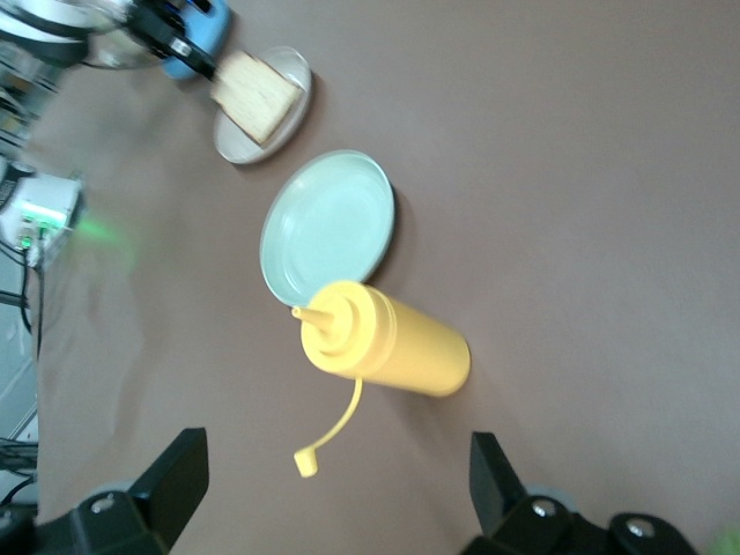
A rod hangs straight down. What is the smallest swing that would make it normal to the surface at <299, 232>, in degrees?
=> Approximately 3 degrees.
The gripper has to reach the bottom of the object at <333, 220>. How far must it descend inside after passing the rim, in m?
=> Approximately 0.016 m.
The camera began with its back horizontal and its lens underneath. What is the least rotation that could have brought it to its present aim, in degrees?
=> Approximately 39 degrees.
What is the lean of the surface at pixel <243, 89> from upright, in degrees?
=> Approximately 78 degrees.
